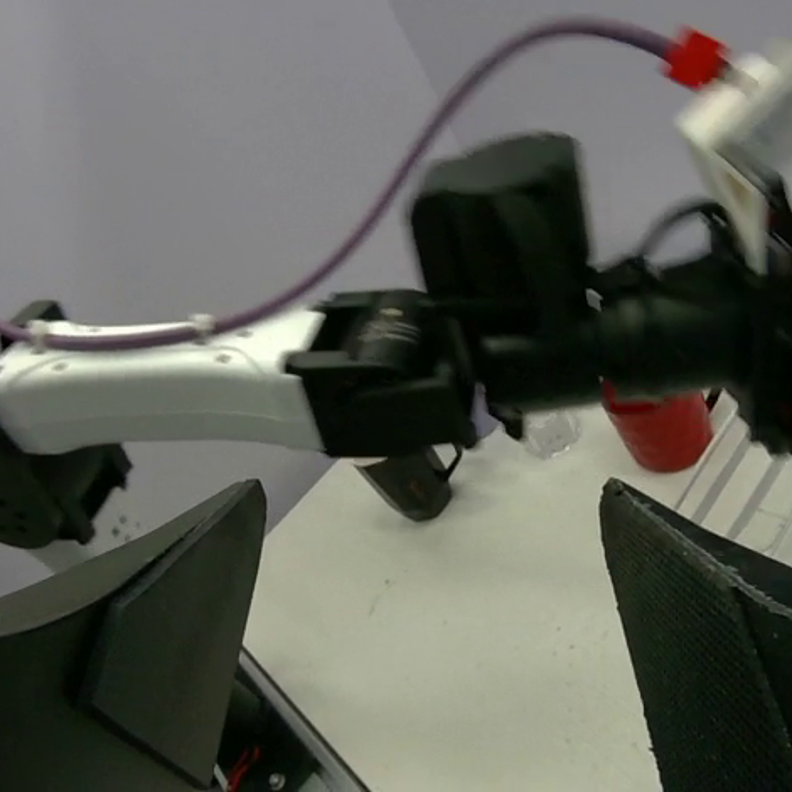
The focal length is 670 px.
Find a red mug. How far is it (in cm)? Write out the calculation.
Position in the image: (666, 433)
Edges: (614, 424), (711, 436)
Size in the image = sqrt((711 - 614)^2 + (436 - 424)^2) = 98 px
Actual size ≈ 9.3 cm
Depth = focal length * actual size / size in the image = 670 * 9.3 / 98 = 63.6 cm
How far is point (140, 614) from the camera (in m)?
0.086
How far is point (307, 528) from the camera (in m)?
0.862
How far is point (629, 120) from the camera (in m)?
0.800
